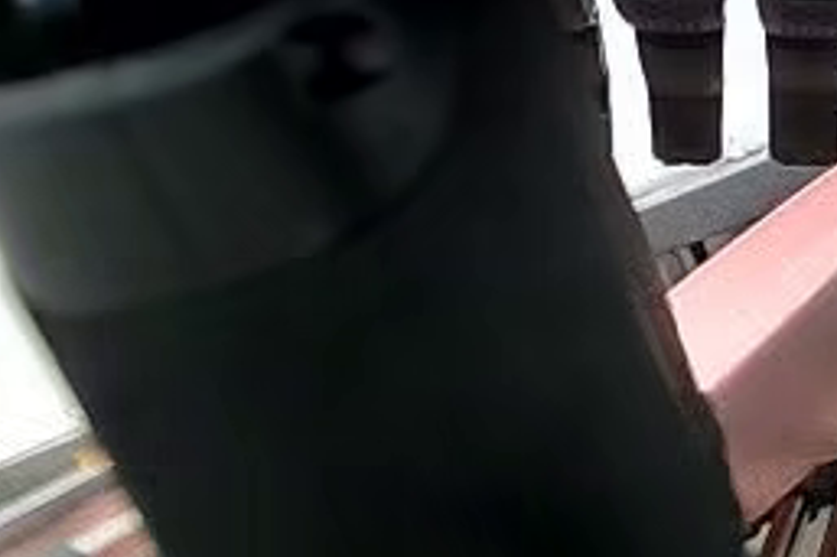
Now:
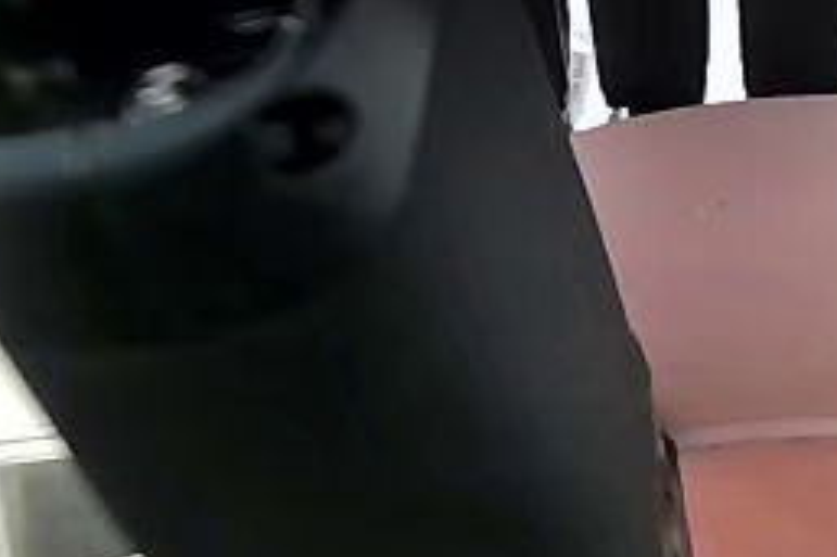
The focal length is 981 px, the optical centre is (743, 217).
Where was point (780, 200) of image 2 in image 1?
out of view
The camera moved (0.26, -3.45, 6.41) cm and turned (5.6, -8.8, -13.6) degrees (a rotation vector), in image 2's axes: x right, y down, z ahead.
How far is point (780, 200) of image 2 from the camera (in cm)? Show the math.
Same point in image 1: out of view, so can't triangulate
Depth ≈ 9.8 cm
